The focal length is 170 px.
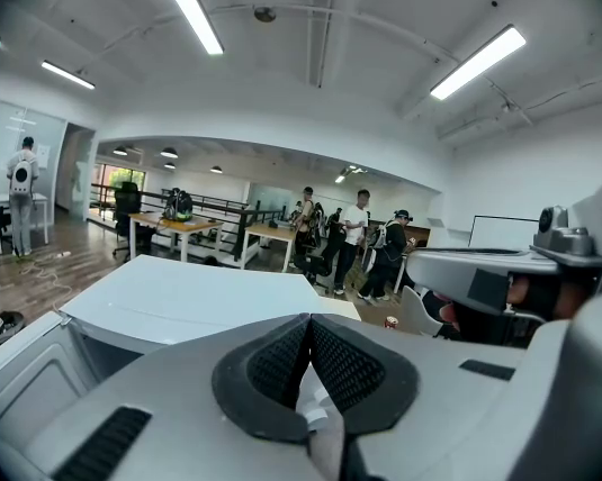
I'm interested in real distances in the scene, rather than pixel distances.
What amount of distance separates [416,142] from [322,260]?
274.7 centimetres

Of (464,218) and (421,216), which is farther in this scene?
(421,216)

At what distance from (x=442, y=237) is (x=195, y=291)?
3.76 metres

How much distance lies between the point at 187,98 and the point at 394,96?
12.114 feet

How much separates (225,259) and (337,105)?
319.9 centimetres

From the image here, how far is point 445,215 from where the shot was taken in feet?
8.53

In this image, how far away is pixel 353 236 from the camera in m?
2.57

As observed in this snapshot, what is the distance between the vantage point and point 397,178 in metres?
2.65

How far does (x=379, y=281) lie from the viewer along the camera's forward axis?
8.996ft

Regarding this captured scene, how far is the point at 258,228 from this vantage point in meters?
2.84

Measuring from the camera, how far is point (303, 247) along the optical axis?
289.9 centimetres

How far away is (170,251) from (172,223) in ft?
3.80

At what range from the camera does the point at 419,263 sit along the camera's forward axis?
0.11m

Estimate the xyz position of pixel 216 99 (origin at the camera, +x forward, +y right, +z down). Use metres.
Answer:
(2.252, -1.501, -2.436)

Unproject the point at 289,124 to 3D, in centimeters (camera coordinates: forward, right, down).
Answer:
(239.8, -19.5, -187.7)

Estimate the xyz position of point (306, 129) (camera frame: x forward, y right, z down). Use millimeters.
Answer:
(2419, 80, -1782)

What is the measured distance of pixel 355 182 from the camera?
443.9cm

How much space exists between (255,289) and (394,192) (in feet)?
15.21

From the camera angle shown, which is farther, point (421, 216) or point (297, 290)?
point (421, 216)

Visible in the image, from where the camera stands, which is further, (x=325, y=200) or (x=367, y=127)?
(x=325, y=200)

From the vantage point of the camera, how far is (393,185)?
4052 millimetres

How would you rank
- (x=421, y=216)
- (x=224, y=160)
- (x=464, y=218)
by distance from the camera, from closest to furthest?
(x=464, y=218) → (x=421, y=216) → (x=224, y=160)

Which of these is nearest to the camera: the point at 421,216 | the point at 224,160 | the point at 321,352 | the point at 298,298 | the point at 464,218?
the point at 321,352
